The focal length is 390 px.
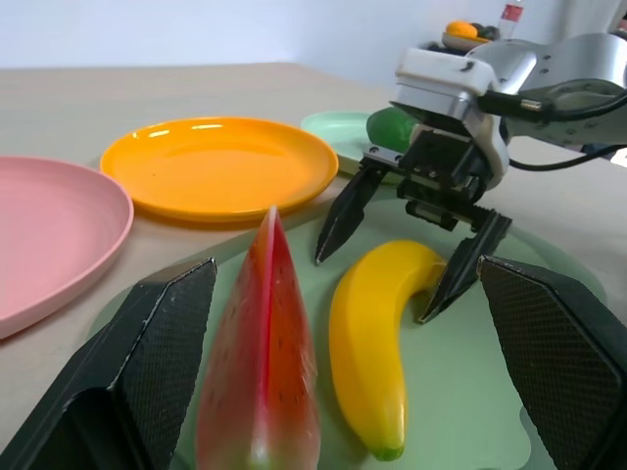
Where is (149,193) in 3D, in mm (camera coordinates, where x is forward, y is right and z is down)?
(299, -129, -34)

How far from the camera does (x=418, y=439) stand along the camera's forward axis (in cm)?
15.4

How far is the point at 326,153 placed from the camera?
1.206 feet

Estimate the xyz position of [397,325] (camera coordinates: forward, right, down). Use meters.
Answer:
(0.188, 0.040, 0.043)

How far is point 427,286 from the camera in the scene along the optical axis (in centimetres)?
22.8

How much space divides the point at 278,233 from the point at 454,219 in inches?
5.61

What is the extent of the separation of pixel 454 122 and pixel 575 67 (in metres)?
0.115

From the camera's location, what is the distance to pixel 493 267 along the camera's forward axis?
0.094 metres

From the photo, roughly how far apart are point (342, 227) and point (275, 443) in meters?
0.171

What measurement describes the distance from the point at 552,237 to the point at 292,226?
22.4 cm

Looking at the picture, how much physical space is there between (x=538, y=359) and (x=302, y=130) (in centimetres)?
35.6

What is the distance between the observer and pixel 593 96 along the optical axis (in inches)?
9.00

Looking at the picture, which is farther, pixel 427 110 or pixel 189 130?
pixel 189 130

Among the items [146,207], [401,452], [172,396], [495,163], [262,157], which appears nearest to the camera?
[172,396]

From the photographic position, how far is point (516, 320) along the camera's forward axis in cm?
8.4

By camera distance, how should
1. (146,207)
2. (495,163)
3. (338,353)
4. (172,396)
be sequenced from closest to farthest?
1. (172,396)
2. (338,353)
3. (495,163)
4. (146,207)

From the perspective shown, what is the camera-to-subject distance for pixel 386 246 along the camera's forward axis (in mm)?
236

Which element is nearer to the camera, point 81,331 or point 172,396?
point 172,396

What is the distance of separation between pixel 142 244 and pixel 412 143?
0.605ft

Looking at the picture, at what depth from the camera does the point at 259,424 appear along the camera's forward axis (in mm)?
92

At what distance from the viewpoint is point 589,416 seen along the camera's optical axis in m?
0.062

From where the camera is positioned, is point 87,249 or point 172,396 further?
point 87,249

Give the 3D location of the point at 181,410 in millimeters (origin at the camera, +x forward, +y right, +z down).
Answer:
(77, -27, 35)
